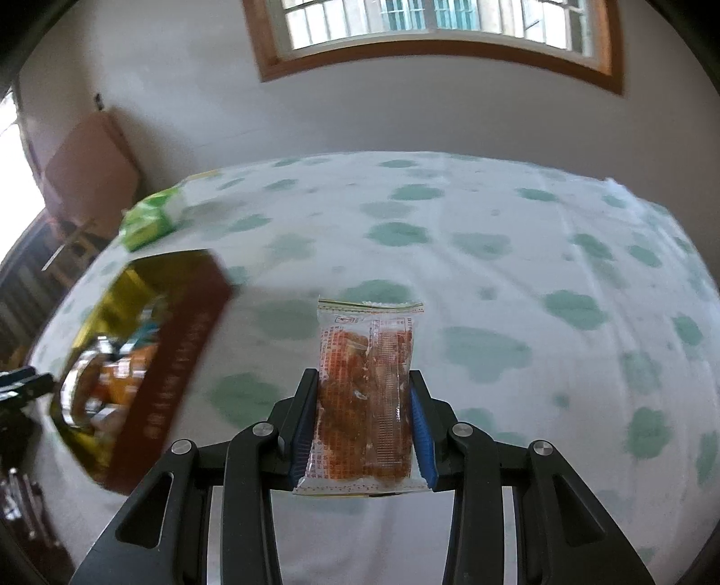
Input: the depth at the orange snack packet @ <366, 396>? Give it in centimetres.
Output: ~10.3 cm
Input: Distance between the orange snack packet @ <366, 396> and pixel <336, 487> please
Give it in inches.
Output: ~1.5 in
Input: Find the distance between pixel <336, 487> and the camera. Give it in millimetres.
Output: ~83 mm
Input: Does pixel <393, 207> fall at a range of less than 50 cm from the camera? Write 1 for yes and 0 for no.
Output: 1
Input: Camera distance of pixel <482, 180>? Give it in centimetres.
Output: ~30.6 cm
